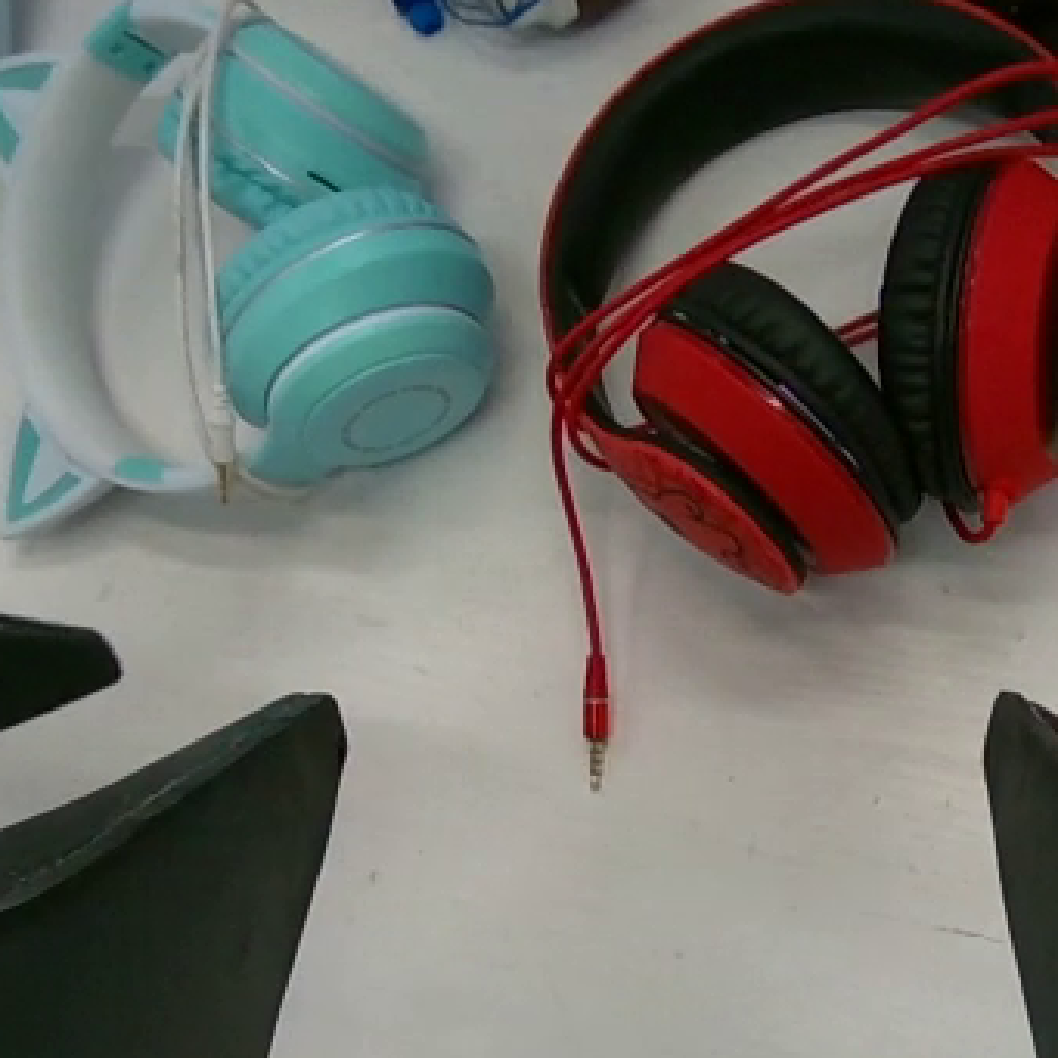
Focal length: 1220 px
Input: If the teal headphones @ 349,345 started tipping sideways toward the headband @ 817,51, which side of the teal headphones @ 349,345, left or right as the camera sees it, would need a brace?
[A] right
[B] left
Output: [A] right
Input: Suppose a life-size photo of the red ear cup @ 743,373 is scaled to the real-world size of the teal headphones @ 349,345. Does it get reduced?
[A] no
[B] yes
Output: [A] no
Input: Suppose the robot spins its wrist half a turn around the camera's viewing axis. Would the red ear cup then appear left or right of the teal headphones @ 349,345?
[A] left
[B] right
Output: [A] left
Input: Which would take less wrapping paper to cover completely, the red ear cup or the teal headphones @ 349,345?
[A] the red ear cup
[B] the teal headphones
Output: [A] the red ear cup
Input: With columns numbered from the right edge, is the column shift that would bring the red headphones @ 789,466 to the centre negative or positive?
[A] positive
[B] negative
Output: [A] positive
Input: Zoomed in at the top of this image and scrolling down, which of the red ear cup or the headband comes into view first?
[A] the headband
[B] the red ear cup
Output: [A] the headband
